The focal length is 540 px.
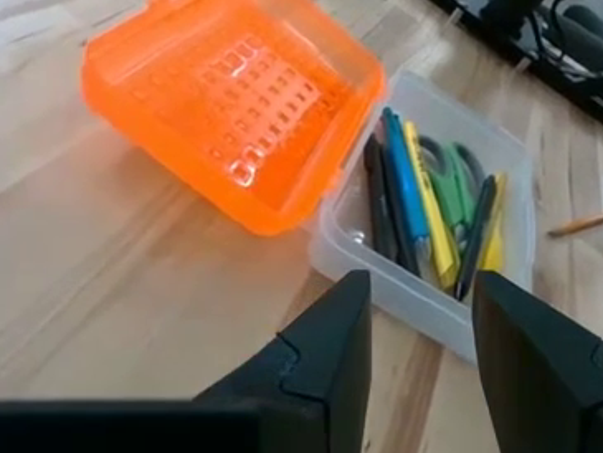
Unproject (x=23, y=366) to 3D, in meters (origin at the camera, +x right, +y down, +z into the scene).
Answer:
(-0.101, 0.051, 0.215)

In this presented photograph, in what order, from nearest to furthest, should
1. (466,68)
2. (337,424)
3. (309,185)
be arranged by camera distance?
(337,424) → (309,185) → (466,68)

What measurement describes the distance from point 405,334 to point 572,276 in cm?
19.4

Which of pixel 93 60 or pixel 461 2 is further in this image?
pixel 461 2

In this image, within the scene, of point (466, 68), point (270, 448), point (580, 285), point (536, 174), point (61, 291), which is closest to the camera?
point (270, 448)

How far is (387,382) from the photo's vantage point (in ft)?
0.893

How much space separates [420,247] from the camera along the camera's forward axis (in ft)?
1.113

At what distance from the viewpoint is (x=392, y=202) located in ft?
1.152

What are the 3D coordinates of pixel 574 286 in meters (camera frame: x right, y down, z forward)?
(0.216, 0.048, 0.399)

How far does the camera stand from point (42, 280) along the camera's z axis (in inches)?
9.40

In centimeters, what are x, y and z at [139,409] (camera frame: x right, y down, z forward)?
(-1.1, 1.2, 3.8)

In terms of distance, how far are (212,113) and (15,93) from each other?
10.1 cm

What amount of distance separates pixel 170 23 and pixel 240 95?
59 mm

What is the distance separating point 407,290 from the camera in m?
0.281

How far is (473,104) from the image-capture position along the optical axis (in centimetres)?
53.2

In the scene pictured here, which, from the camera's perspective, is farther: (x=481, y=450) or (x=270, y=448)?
(x=481, y=450)

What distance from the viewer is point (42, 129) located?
28.9 centimetres

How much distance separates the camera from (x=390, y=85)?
423 mm

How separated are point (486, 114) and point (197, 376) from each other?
416 millimetres

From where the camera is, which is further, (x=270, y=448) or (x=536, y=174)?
(x=536, y=174)

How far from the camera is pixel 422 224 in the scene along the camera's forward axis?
34.4 centimetres

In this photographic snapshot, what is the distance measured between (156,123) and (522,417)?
23.1 cm

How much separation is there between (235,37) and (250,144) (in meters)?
0.105
